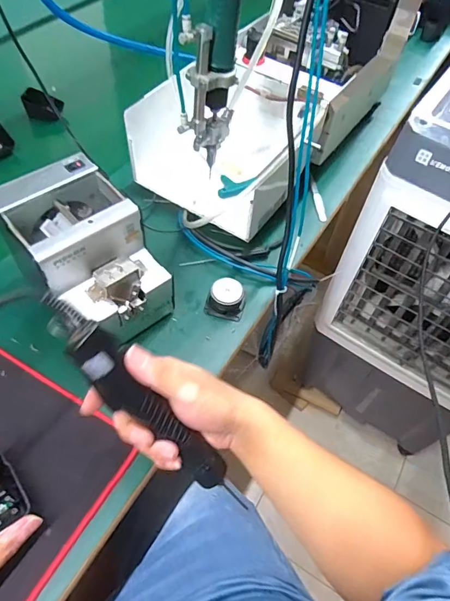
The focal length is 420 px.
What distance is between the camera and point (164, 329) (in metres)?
0.555

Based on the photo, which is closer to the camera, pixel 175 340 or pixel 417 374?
pixel 175 340

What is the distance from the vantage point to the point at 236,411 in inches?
15.06

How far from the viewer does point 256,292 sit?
605 millimetres

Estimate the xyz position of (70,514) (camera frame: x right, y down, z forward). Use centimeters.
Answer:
(-15.5, 21.3, 42.4)

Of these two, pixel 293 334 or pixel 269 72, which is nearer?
pixel 269 72

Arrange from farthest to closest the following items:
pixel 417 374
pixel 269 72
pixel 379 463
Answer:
pixel 379 463 > pixel 417 374 > pixel 269 72

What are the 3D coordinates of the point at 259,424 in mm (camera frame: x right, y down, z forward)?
(32, 114, 392)

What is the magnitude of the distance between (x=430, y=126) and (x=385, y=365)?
0.527m

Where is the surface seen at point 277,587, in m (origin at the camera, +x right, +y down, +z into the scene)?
(0.062, 0.339, 0.503)

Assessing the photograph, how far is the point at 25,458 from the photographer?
1.453ft

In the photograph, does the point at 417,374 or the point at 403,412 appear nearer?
the point at 417,374

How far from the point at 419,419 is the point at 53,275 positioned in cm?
92.7

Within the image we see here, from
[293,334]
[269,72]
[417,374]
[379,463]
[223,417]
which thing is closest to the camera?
[223,417]

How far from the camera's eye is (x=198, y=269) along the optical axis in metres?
0.616

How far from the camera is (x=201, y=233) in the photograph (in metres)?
0.628

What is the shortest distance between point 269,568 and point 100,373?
36.1cm

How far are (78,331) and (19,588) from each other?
0.253 meters

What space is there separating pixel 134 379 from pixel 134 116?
402mm

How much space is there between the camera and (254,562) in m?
0.523

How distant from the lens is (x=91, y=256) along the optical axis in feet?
1.537

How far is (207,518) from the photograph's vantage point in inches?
22.43

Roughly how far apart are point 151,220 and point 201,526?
0.438m
